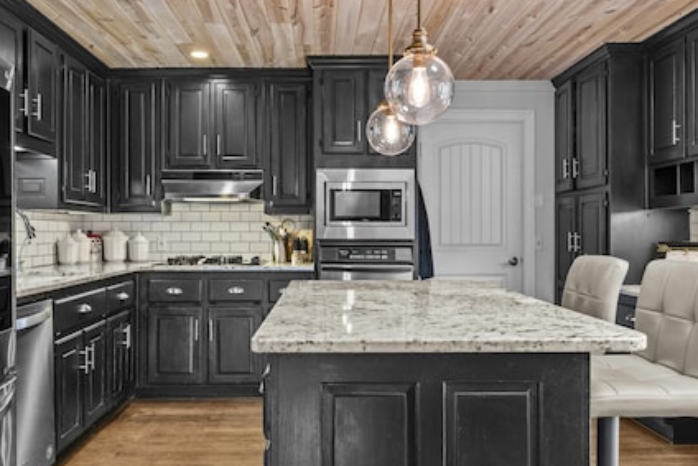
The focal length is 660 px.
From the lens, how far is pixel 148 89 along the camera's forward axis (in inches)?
195

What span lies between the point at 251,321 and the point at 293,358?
3.08 metres

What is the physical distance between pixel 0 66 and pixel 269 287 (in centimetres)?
278

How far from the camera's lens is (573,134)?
5032mm

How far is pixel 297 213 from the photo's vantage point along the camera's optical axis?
5025mm

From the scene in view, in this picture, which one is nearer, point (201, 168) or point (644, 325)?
point (644, 325)

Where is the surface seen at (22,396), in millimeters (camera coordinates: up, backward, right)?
(-704, -2794, -1412)

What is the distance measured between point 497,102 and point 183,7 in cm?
290

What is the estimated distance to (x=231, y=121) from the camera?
4980 mm

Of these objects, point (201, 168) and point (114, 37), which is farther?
point (201, 168)

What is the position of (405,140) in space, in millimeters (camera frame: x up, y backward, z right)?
(423, -3039, 259)

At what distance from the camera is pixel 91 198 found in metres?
4.54

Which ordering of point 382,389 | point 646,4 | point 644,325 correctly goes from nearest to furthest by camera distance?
point 382,389
point 644,325
point 646,4

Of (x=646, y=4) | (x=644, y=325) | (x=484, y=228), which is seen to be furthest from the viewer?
(x=484, y=228)

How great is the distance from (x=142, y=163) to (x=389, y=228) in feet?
6.35

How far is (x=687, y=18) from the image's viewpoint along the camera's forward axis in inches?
151

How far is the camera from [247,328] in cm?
461

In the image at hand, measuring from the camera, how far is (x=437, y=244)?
5513mm

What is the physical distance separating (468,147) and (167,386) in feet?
9.98

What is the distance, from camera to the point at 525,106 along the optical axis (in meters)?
5.55

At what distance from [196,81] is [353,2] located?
1834 mm

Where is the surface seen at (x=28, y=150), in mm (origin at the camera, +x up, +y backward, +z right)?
(447, -3525, -1742)

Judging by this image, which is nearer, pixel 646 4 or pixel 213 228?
pixel 646 4
